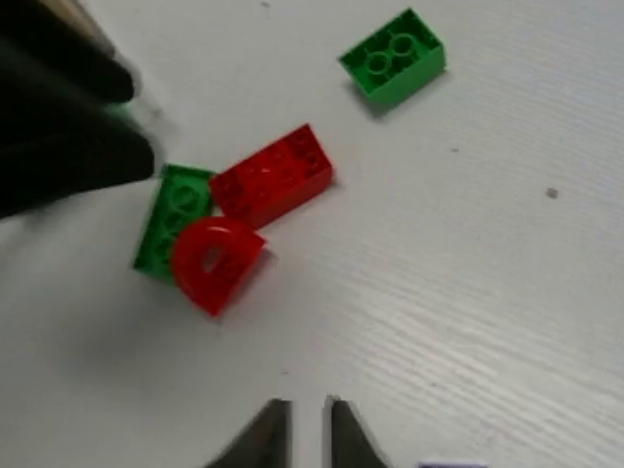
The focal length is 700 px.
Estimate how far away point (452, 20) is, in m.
0.384
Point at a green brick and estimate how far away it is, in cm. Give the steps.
Location: (399, 59)
Opposite edges: (359, 88), (434, 34)
Span in the image = √((434 − 359)² + (88 − 34)²) = 92 px
True span ≈ 4.8 cm
Distance = focal length × true span ÷ span in the image = 700 × 4.8 ÷ 92 = 36.5 cm
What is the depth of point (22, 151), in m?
0.218
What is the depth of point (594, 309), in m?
0.333
